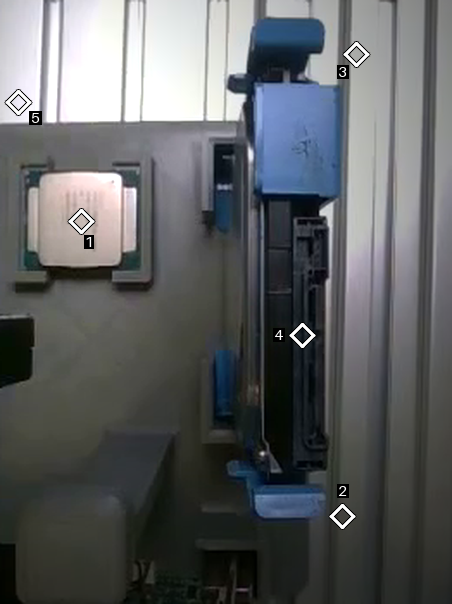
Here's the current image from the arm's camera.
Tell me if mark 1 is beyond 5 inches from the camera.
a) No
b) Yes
b

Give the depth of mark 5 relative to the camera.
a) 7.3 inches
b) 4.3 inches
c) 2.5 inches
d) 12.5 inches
d

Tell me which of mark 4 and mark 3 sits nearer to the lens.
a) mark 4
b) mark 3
a

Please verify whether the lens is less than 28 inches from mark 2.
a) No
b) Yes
b

